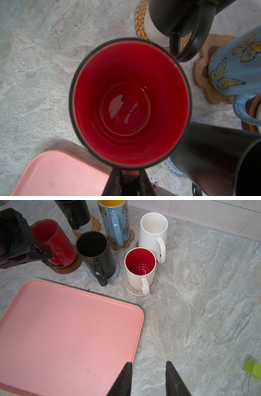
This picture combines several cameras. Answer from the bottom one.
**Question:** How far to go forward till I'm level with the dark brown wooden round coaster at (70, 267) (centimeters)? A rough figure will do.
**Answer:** 32 centimeters

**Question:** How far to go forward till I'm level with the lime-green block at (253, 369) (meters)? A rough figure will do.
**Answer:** 0.12 meters

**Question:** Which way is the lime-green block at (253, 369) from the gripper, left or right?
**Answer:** right

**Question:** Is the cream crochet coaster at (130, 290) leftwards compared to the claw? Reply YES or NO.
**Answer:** YES

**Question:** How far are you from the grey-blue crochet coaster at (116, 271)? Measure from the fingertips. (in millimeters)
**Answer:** 335 millimeters

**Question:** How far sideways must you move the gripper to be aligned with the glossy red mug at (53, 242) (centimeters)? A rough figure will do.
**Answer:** left: 24 centimeters

